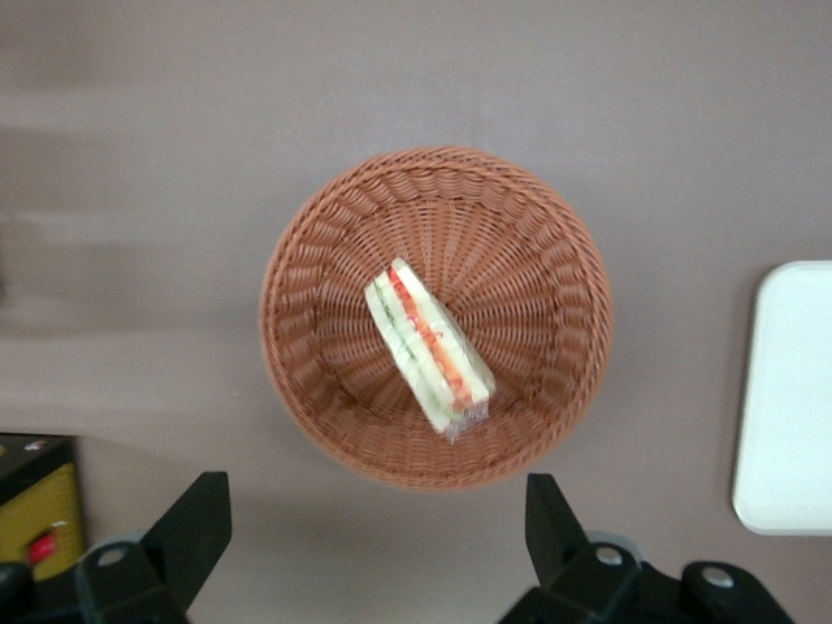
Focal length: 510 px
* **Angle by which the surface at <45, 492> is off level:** 88 deg
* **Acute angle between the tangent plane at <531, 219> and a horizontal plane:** 64 deg
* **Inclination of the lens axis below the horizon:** 79 deg
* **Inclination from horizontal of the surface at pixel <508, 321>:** 4 deg
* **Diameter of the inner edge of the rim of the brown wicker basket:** 10.8 inches
